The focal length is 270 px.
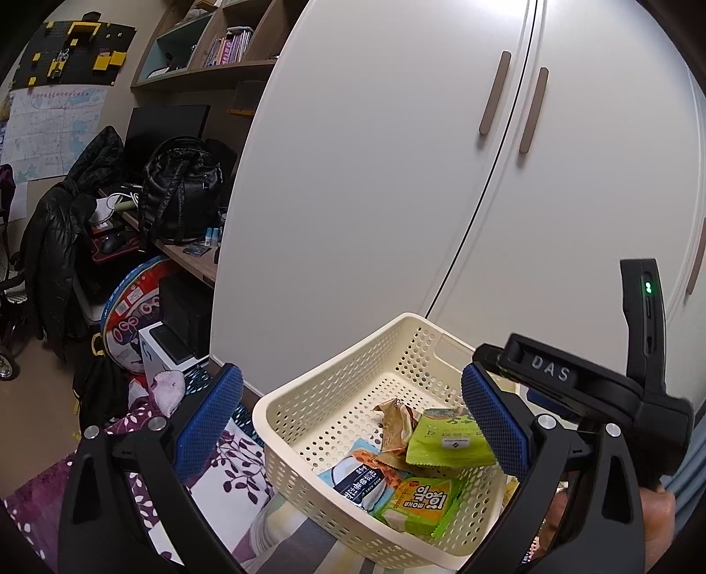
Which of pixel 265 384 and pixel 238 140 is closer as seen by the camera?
pixel 265 384

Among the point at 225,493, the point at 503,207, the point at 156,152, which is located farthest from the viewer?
the point at 156,152

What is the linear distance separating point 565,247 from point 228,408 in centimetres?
43.2

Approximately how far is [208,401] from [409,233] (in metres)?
0.366

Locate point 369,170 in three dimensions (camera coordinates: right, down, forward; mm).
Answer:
(29, -184, 391)

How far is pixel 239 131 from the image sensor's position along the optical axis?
3.014 feet

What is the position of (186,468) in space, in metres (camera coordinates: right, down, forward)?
(-0.048, 0.052, 0.056)

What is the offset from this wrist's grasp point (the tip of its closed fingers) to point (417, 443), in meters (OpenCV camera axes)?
(0.066, 0.114, 0.098)

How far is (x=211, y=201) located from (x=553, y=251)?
87.1 centimetres

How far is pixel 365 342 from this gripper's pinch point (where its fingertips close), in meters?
0.155

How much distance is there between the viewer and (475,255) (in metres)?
0.364

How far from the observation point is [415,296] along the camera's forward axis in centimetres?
41.7

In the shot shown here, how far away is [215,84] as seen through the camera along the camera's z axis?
2.794 ft

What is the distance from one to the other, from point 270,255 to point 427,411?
38.6cm

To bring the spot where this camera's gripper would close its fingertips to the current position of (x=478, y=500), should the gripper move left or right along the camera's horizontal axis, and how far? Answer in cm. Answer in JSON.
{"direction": "right", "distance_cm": 10.7}

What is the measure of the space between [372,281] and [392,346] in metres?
0.113

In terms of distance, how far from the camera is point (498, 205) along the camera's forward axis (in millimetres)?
332

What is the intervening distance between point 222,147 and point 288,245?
2.114ft

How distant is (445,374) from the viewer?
36.1 cm

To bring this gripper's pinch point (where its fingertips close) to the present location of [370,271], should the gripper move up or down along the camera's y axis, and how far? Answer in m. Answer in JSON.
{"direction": "up", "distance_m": 0.065}

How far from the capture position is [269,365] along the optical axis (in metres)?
0.589

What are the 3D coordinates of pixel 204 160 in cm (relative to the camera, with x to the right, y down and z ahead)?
(-46.0, -41.0, 70.3)

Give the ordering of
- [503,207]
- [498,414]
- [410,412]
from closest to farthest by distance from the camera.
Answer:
[498,414], [410,412], [503,207]

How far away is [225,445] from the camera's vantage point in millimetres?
528

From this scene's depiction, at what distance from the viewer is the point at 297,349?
54.2cm

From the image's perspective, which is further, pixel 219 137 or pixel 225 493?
pixel 219 137

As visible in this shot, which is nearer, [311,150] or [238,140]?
[311,150]
